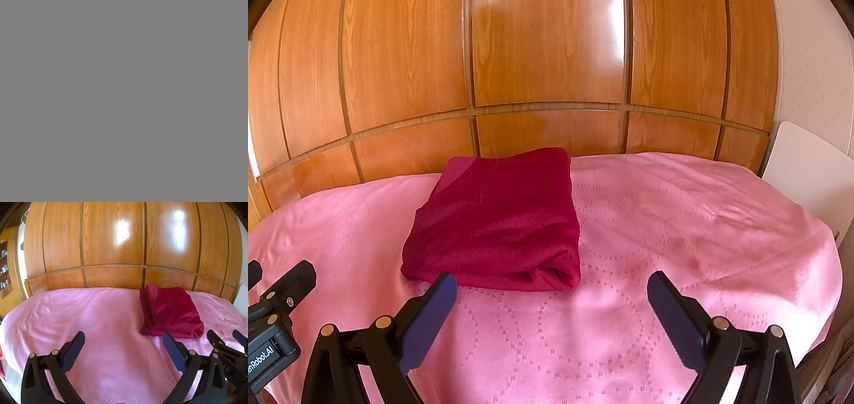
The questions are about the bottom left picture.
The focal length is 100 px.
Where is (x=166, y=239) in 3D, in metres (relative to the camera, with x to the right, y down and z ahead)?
(0.240, -0.394, 0.425)

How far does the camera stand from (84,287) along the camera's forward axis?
581 millimetres

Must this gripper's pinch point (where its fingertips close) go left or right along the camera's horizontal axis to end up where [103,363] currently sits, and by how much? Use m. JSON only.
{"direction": "left", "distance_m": 0.051}

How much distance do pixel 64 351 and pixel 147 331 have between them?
21.9 centimetres

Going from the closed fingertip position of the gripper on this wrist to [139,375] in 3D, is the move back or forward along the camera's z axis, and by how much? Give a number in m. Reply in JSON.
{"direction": "forward", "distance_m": 0.038}

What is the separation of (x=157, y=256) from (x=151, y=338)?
18.04 inches

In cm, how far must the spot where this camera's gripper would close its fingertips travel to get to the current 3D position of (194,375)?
10.2

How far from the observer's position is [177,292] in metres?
0.357

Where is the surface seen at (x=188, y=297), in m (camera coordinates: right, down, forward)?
(0.258, -0.040, 0.333)

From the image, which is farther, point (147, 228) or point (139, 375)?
point (147, 228)

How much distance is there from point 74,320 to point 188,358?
1.056 feet

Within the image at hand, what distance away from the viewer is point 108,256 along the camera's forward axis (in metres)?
0.494

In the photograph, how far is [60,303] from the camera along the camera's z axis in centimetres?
38.0

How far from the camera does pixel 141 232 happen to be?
41.7 centimetres

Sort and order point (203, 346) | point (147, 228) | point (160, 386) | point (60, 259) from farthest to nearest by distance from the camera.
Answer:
point (60, 259) > point (147, 228) > point (203, 346) > point (160, 386)

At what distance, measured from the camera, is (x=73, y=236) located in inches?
16.47

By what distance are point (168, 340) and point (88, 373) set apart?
0.185 metres

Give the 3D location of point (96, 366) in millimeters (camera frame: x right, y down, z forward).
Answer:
(-66, 135, 183)

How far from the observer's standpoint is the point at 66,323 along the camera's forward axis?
10.65 inches

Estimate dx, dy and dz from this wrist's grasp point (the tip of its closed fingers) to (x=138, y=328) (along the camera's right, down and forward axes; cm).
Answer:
(3.8, 2.9, 15.0)

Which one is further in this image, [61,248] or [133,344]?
[61,248]

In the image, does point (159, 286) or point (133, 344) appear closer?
point (133, 344)

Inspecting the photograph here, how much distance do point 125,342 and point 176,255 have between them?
557 mm

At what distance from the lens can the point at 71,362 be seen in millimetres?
68

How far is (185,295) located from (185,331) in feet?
0.566

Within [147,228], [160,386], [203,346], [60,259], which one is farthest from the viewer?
[60,259]

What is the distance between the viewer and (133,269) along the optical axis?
52.6cm
